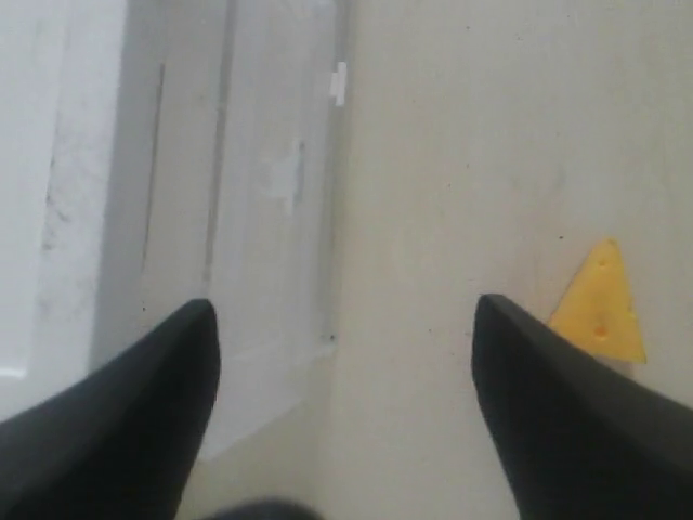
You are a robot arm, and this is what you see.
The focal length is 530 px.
Estimate the distance between the camera and pixel (x=76, y=306). Use cm. Answer: about 15.2 cm
Pixel (x=641, y=406) is how far from the camera? Use cm. Answer: about 7.9 cm
In this picture, how far from the camera is pixel (x=235, y=471)? Use cm. Answer: about 38.4 cm
Taking 50 cm as the threshold, is pixel (x=407, y=377) beyond it from the camera? Answer: no
is the camera less than 50 cm away from pixel (x=507, y=234) Answer: yes
does pixel (x=412, y=437) exceed 15 cm in distance from the camera Answer: yes
